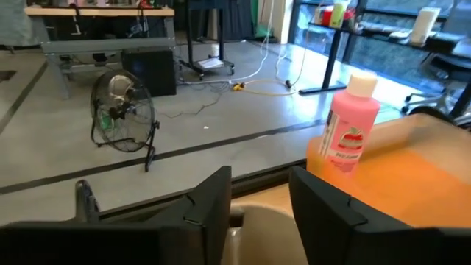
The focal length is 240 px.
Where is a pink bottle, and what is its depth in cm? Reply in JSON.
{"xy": [349, 125], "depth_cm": 26.4}
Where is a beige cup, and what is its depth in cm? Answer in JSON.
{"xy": [265, 232], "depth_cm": 14.9}
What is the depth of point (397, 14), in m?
3.21
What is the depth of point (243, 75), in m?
3.24
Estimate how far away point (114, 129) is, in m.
1.67
